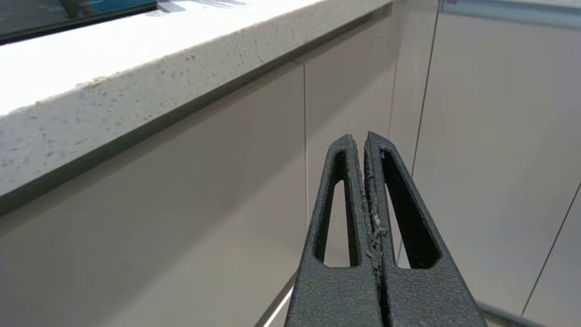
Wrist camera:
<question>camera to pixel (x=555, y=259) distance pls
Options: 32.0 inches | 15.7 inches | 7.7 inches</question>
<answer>32.0 inches</answer>
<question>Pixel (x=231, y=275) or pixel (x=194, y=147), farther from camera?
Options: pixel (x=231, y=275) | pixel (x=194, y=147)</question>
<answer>pixel (x=231, y=275)</answer>
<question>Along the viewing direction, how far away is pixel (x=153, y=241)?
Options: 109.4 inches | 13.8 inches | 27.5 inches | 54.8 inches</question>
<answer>13.8 inches</answer>
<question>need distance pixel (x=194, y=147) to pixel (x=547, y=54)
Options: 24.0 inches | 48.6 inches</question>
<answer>24.0 inches</answer>
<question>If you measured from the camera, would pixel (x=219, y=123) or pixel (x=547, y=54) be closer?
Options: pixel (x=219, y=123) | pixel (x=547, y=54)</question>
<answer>pixel (x=219, y=123)</answer>
